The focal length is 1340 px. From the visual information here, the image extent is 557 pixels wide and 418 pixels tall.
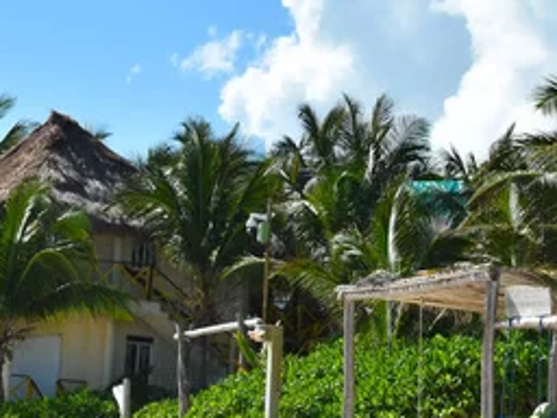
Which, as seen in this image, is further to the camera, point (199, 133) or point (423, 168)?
point (423, 168)

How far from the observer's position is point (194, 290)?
26167 mm

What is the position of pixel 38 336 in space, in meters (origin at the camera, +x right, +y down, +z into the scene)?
(-4.89, 2.59, 26.98)

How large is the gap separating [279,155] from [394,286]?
1926cm

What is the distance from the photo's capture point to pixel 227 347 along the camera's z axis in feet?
89.9

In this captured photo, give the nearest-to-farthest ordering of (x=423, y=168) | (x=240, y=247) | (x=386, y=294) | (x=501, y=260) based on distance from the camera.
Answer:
(x=386, y=294) → (x=501, y=260) → (x=240, y=247) → (x=423, y=168)

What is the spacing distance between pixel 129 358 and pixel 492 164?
865cm

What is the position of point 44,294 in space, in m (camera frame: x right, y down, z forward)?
(-4.02, 1.47, 22.83)

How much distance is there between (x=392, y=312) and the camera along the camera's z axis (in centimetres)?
1925

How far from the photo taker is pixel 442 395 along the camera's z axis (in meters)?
14.2

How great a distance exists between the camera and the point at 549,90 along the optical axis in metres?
20.2

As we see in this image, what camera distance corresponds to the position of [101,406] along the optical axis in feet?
67.3

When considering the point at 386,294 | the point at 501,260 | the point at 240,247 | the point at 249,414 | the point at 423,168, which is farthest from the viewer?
the point at 423,168

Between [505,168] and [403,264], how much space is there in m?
3.05

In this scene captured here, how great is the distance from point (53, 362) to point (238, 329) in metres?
11.0

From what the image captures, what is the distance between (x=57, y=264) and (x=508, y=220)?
773 cm

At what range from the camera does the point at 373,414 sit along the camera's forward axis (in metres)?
14.2

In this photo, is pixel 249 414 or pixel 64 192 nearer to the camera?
pixel 249 414

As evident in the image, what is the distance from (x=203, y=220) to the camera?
81.9ft

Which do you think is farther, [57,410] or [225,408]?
[57,410]

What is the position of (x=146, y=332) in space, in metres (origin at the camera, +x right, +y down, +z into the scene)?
(-2.70, 2.52, 27.32)

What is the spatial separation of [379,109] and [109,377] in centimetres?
939

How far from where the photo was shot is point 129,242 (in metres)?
27.8
